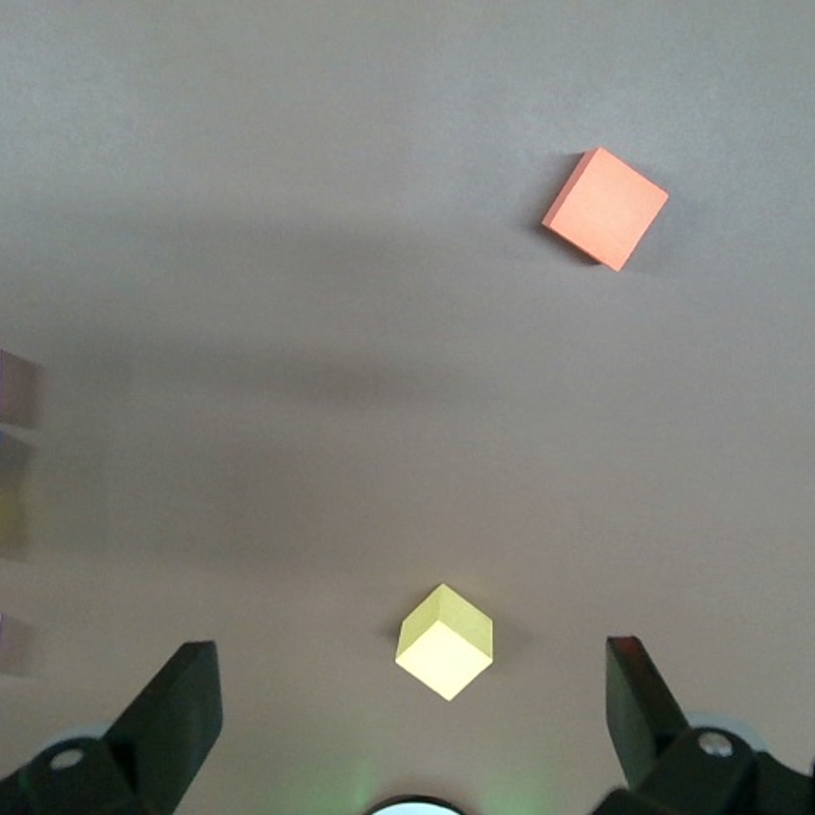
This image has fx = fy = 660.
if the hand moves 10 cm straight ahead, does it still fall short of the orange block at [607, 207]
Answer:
yep
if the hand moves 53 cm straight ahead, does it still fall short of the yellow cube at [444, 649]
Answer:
nope
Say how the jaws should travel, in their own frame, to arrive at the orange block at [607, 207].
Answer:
0.117 m to the right, 0.164 m up, 0.307 m forward
